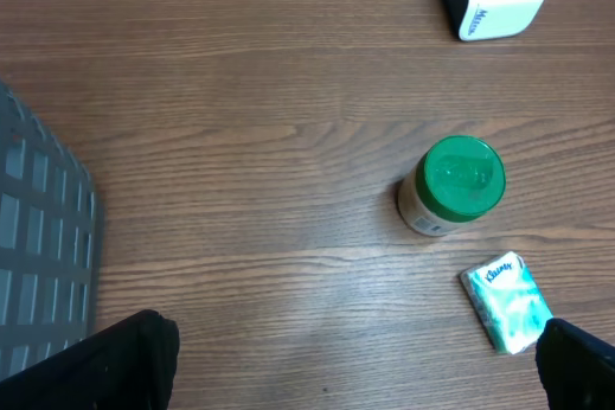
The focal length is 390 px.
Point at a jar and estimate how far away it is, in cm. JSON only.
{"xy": [455, 183], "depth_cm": 28.7}
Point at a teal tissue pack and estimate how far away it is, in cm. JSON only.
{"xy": [513, 311], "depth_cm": 32.3}
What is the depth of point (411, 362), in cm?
32.9
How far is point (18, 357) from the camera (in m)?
0.193
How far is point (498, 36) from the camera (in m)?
0.431
